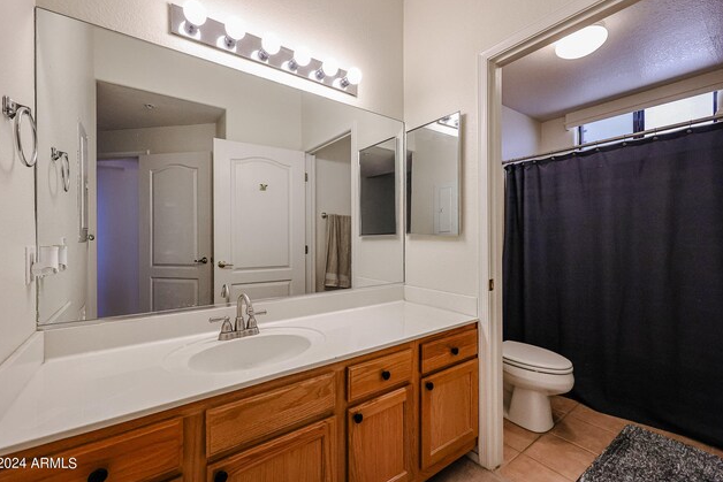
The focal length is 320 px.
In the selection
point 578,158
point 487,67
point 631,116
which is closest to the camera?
point 487,67

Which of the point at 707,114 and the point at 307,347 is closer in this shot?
the point at 307,347

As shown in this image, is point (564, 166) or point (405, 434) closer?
point (405, 434)

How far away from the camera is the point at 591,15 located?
1.22 metres

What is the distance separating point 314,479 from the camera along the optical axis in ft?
3.40

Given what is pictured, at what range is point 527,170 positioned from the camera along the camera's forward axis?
2621 mm

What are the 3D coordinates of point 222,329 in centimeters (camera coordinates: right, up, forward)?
(-54, -35, 125)

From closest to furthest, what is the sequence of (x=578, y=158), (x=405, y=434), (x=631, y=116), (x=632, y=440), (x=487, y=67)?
(x=405, y=434)
(x=487, y=67)
(x=632, y=440)
(x=578, y=158)
(x=631, y=116)

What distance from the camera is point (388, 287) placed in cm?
193

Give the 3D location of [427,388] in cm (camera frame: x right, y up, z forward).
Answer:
(28, -62, 135)

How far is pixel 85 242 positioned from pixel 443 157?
1.62 metres

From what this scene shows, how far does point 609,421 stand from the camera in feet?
6.63

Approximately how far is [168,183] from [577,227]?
102 inches

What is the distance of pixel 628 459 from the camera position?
1.65 m

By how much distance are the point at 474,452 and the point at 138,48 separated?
2.33m

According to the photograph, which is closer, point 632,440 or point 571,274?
point 632,440

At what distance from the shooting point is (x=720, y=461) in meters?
1.60

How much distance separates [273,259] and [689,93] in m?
3.31

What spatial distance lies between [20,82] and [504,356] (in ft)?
8.13

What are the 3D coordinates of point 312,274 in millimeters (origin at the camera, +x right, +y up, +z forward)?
(-254, -174, 1672)

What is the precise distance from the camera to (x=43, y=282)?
1021 mm

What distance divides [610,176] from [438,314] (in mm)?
1663

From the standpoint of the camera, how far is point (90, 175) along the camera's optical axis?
3.83ft
